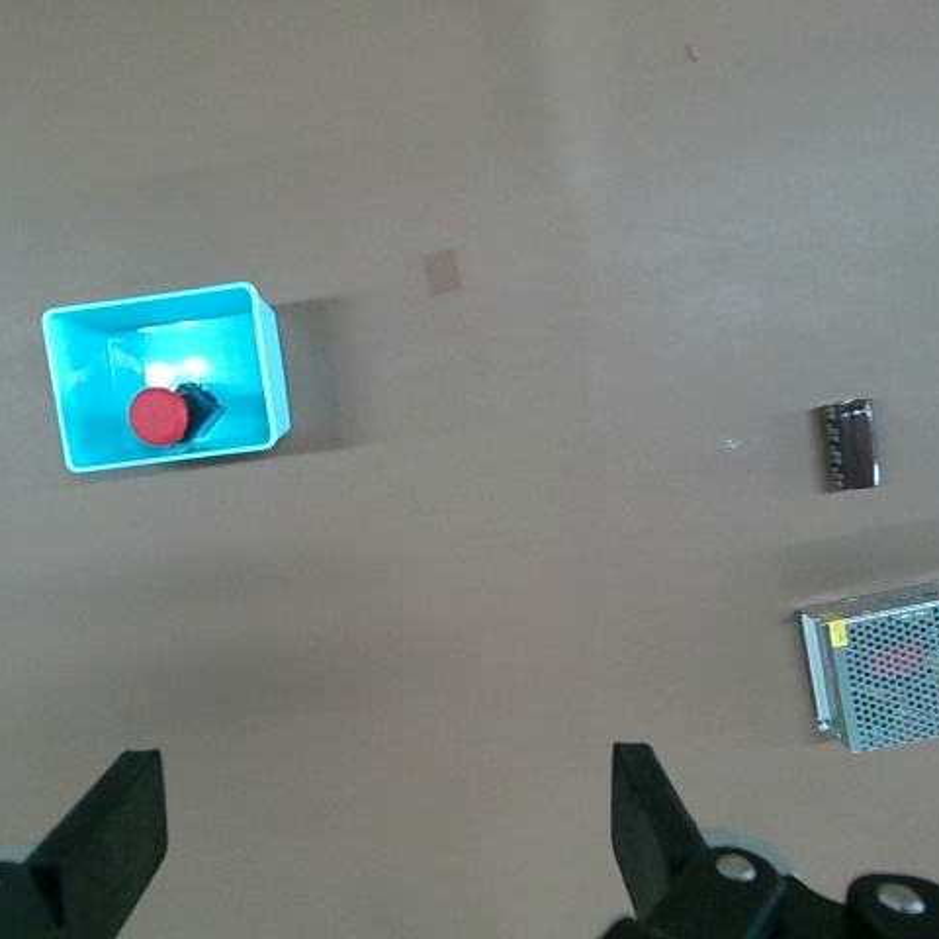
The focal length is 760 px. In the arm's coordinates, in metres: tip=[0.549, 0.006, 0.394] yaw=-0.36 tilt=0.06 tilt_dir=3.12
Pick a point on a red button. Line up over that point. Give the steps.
Red button: at (157, 409)
Going straight down, the gripper lands at: (458, 502)
Offset right in the picture ≈ -0.191 m
Offset up in the picture ≈ 0.075 m
Picture right, in the arm's axes = (cos(yaw), sin(yaw)) = (cos(-0.36), sin(-0.36)) = (0.936, -0.352)
Picture up, in the arm's axes = (-sin(yaw), cos(yaw)) = (0.352, 0.936)
Move = offset right × picture right + offset up × picture up = -0.191 × (0.936, -0.352) + 0.075 × (0.352, 0.936) = (-0.152, 0.137) m
New position = tip + move = (0.549, 0.006) + (-0.152, 0.137) = (0.397, 0.143) m
Distance to move = √((-0.152)² + 0.137²) = 0.205 m
Lined up before moving (within 0.02 m)? 0.205 ≥ 0.02, so no
